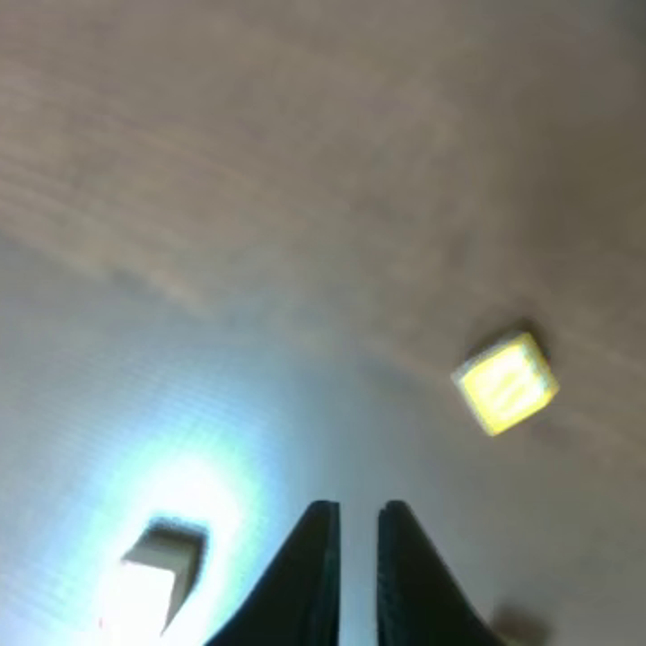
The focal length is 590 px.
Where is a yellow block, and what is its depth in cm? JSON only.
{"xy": [506, 383], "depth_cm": 25.5}
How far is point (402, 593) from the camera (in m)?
0.065
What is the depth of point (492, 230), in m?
0.283
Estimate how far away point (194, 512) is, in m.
0.294
